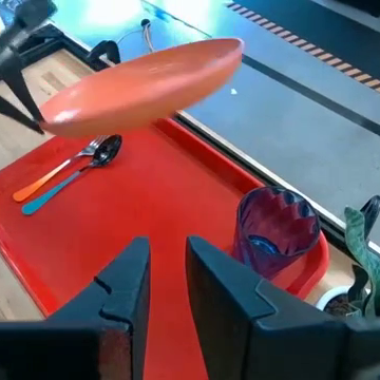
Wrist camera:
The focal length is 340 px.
- the orange-handled fork at <34, 186> depth estimate: 53.3 centimeters
- point-to-point distance the spot at <10, 71>–the orange-handled fork at <34, 186>: 26.4 centimeters
- the spot at <10, 71> distance from lens: 30.7 centimeters
- depth to the spot at <103, 202>: 52.9 centimeters
- the spot at <13, 28> depth estimate: 30.1 centimeters
- camera depth of the spot at <1, 124>: 61.5 centimeters
